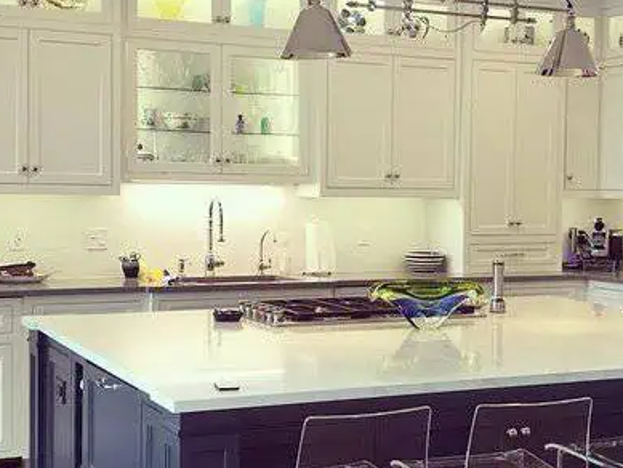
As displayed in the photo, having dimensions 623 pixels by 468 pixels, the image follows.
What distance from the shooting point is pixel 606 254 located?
292 inches

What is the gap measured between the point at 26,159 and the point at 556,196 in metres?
3.17

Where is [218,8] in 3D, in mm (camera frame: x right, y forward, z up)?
(-497, 6361, 1213)

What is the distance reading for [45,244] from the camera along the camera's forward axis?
21.1 ft

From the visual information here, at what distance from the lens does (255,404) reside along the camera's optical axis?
286 cm

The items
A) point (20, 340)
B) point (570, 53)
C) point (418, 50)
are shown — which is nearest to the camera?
point (570, 53)

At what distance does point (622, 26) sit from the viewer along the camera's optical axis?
7.05 m

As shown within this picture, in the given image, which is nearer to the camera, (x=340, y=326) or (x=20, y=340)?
(x=340, y=326)

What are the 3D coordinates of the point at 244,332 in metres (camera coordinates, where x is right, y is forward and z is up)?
(-0.23, 3.99, -0.33)

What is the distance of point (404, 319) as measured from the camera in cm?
430

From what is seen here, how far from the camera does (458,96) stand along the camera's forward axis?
22.6ft

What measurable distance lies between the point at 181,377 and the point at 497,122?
431 cm

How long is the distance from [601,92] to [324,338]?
4032mm

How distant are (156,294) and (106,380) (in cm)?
239

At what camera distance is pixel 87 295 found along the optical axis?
5.81m

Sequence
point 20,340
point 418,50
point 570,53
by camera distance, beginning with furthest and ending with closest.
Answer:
point 418,50, point 20,340, point 570,53

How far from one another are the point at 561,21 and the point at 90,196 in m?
3.13

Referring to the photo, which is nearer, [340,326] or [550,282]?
[340,326]

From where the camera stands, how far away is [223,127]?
21.1 ft

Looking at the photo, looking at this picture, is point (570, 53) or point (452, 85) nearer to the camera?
point (570, 53)

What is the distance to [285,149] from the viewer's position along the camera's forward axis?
6.61m

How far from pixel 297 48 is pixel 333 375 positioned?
1.26 m

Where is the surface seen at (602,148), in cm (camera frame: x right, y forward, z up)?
(182, 723, 54)
